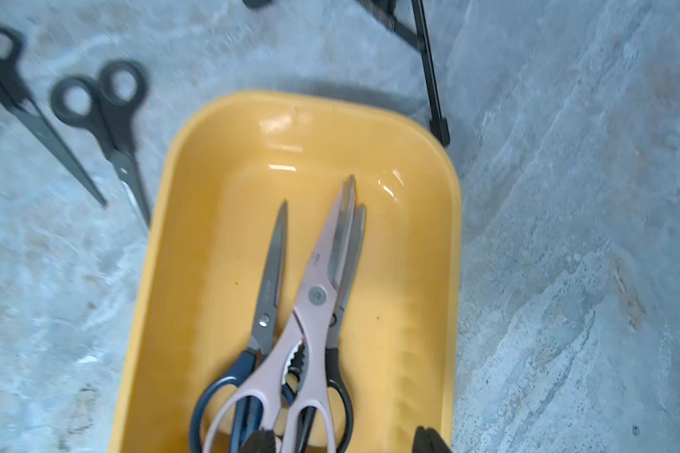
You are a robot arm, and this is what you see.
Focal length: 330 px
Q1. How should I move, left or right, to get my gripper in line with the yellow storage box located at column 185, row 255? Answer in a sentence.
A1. In the photo, the yellow storage box located at column 185, row 255 is found to the left of the gripper.

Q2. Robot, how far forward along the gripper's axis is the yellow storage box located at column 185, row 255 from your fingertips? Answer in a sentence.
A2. Depth-wise, along the approach, the yellow storage box located at column 185, row 255 lies in front of the fingers by 11.0 centimeters.

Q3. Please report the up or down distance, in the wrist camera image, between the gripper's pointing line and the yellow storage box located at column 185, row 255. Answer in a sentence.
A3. Looking through the wrist camera, the vertical separation between the gripper's forward line and the yellow storage box located at column 185, row 255 is 0.4 centimeters up.

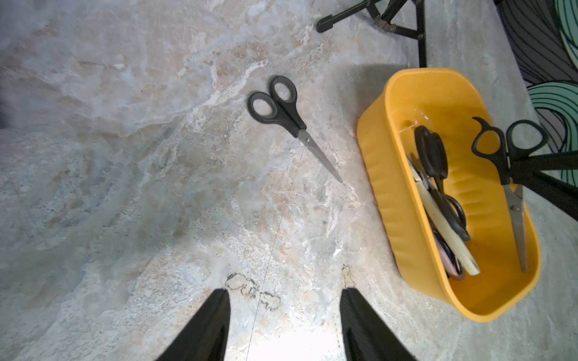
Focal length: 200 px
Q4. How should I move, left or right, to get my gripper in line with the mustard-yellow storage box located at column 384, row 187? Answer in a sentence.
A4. In the photo, the mustard-yellow storage box located at column 384, row 187 is found to the right of the gripper.

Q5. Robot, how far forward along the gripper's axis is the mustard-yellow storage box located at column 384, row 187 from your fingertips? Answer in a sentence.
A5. Depth-wise, along the approach, the mustard-yellow storage box located at column 384, row 187 lies in front of the fingers by 13.5 centimeters.

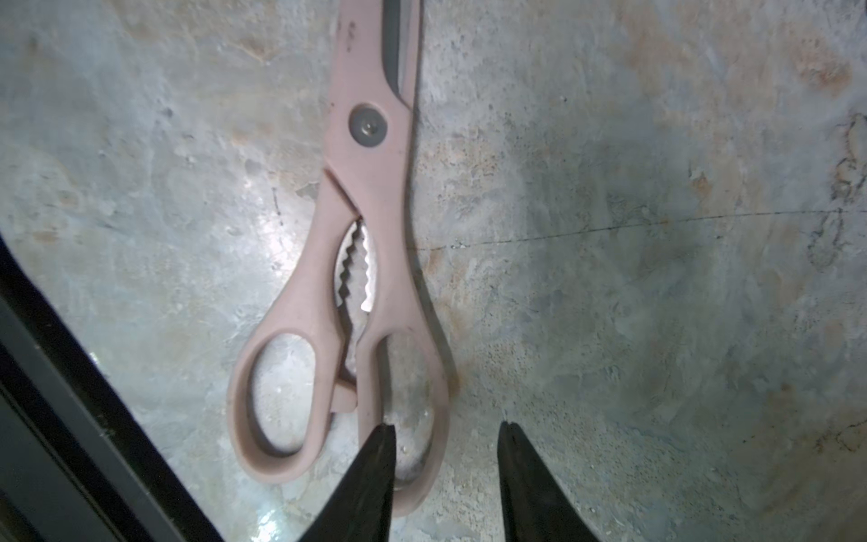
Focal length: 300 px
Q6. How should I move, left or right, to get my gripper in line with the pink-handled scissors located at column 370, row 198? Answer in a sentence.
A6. In the photo, the pink-handled scissors located at column 370, row 198 are found to the left of the gripper.

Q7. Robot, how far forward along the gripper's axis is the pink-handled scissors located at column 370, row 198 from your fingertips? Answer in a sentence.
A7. Depth-wise, along the approach, the pink-handled scissors located at column 370, row 198 lie in front of the fingers by 3.5 centimeters.

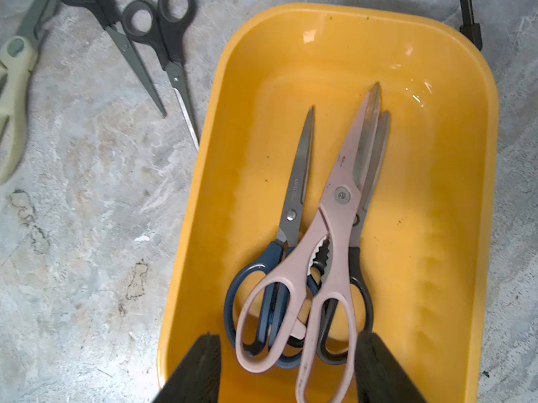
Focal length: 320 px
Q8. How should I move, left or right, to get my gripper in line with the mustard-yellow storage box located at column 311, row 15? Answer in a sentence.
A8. In the photo, the mustard-yellow storage box located at column 311, row 15 is found to the right of the gripper.

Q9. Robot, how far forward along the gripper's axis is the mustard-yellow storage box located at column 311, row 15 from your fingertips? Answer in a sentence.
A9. Depth-wise, along the approach, the mustard-yellow storage box located at column 311, row 15 lies in front of the fingers by 15.7 centimeters.

